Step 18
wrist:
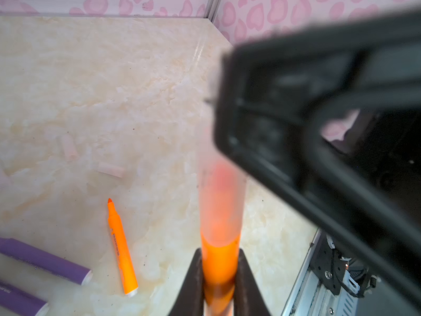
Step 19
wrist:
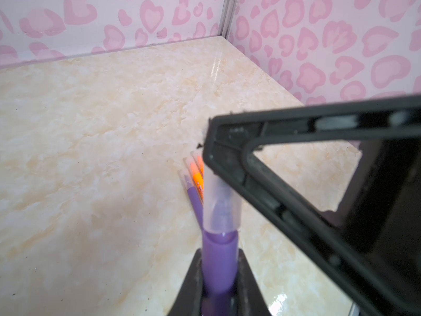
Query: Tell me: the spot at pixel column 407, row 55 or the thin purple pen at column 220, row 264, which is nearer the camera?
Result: The thin purple pen at column 220, row 264.
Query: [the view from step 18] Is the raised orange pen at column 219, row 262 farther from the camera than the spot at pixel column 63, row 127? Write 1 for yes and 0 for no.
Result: 0
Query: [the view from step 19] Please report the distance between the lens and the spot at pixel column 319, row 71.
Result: 0.529 m.
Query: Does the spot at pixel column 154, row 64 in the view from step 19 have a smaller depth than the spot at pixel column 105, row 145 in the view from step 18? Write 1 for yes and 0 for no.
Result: 0
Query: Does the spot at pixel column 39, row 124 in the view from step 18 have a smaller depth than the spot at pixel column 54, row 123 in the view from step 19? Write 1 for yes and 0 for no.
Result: 1
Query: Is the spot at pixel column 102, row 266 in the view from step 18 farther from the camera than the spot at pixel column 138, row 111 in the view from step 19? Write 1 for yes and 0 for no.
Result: 0
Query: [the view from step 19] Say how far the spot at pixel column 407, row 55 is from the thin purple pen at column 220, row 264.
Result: 0.609 m.
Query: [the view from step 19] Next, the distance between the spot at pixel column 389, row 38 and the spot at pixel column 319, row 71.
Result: 0.159 m.
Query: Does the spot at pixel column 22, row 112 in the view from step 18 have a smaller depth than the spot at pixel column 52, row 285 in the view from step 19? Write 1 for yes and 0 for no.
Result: 0
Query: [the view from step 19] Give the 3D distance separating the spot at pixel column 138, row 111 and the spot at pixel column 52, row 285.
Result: 0.290 m.
